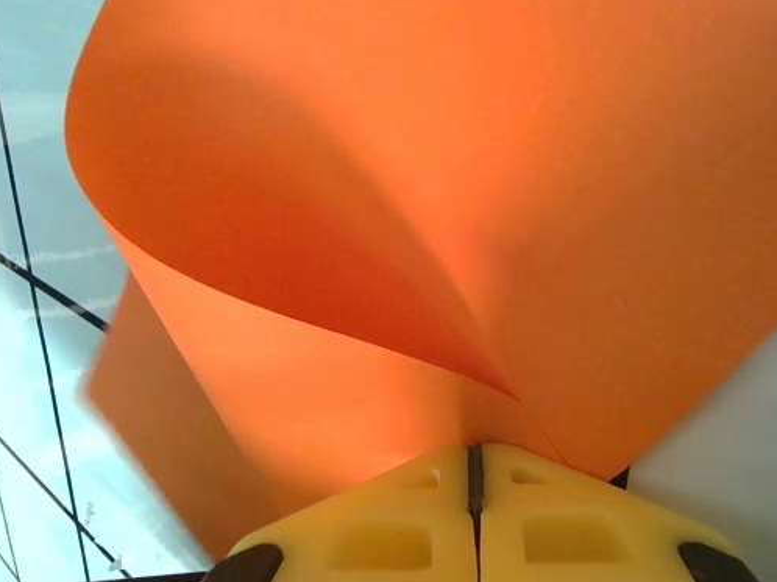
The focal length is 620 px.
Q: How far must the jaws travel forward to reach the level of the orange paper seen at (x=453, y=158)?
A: roughly 1.0 centimeters
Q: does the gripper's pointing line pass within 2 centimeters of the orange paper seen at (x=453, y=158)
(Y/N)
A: N
